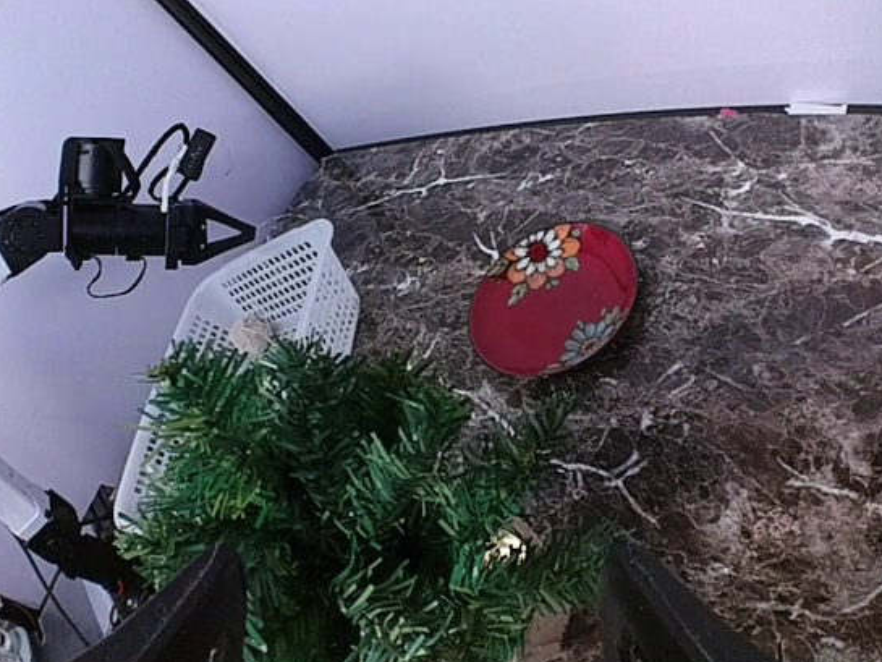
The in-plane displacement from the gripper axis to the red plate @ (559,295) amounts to 4.6 inches to the right and 4.5 inches down.
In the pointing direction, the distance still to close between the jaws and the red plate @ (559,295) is 14.3 inches.
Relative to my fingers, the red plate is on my right.
